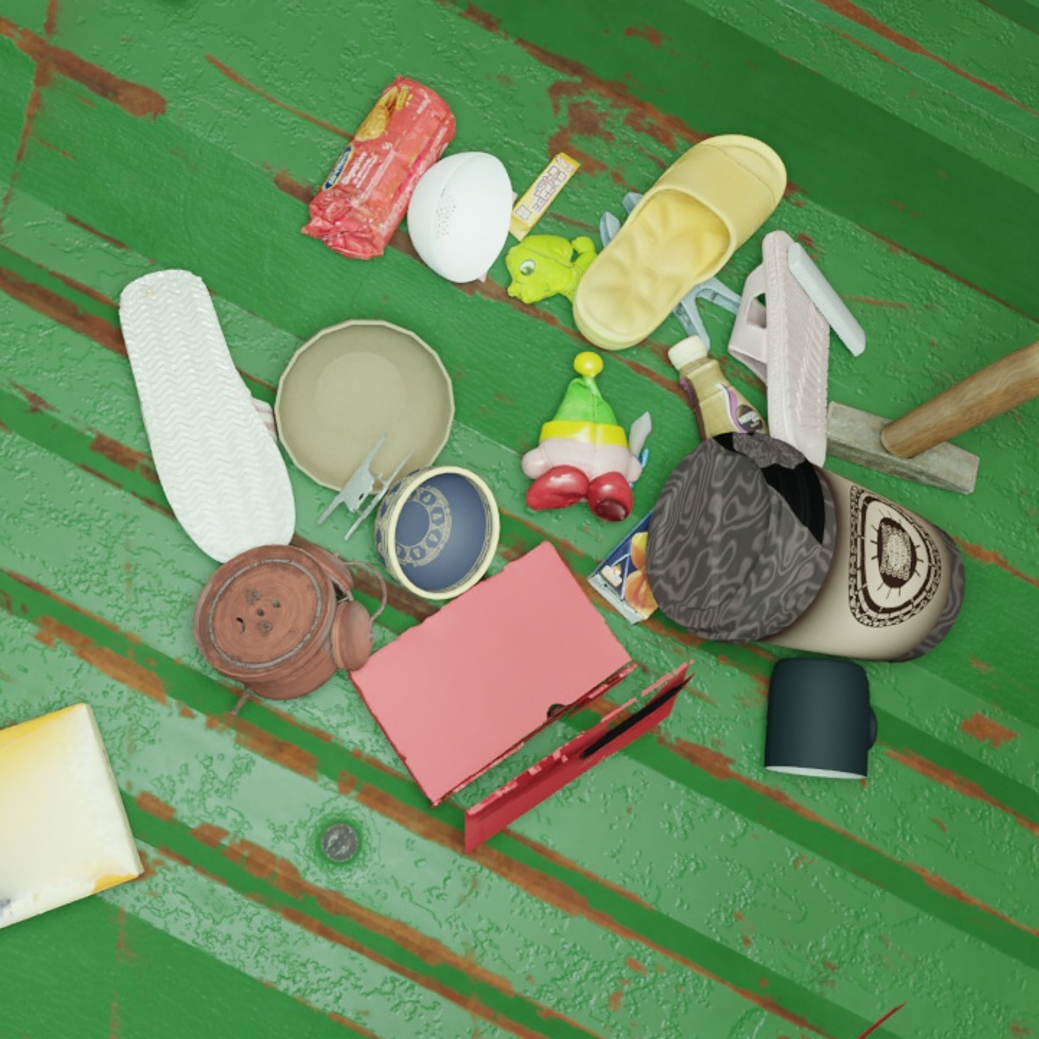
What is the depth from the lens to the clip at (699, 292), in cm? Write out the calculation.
Edge pixels: (623, 194), (738, 312)
True size parallel to the image plane ≈ 15.3 cm
Apparent size = sqrt((738 - 623)^2 + (312 - 194)^2) = 165 px
Focal length ≈ 1320 px
Distance from the camera = focal length * true size / apparent size = 1320 * 15.3 / 165 = 122.4 cm
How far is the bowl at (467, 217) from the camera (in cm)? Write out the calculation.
Edge pixels: (463, 152), (463, 283)
True size parallel to the image plane ≈ 11.8 cm
Apparent size = 283 - 152 = 131 px
Distance from the camera = focal length * true size / apparent size = 1320 * 11.8 / 131 = 118.9 cm
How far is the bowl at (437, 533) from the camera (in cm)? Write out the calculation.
Edge pixels: (439, 466), (439, 601)
True size parallel to the image plane ≈ 11.6 cm
Apparent size = 601 - 466 = 135 px
Distance from the camera = focal length * true size / apparent size = 1320 * 11.6 / 135 = 113.4 cm
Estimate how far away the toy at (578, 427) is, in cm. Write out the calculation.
Edge pixels: (593, 351), (593, 514)
True size parallel to the image plane ≈ 14.3 cm
Apparent size = 514 - 351 = 163 px
Distance from the camera = focal length * true size / apparent size = 1320 * 14.3 / 163 = 115.8 cm
